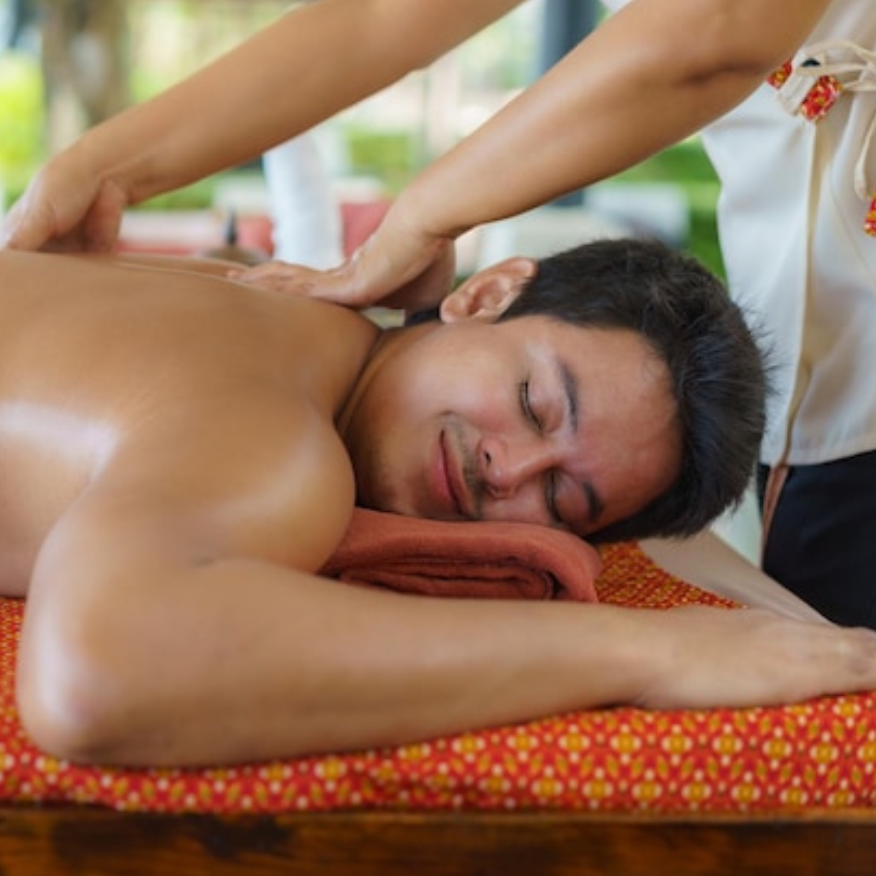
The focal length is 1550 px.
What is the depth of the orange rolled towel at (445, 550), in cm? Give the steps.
Edge pixels: (337, 547), (599, 572)
Actual size ~ 27.0 cm
Apparent size = sqrt((599 - 337)**2 + (572 - 547)**2) = 263 px
Depth = focal length * actual size / apparent size = 1550 * 27.0 / 263 = 159.1 cm
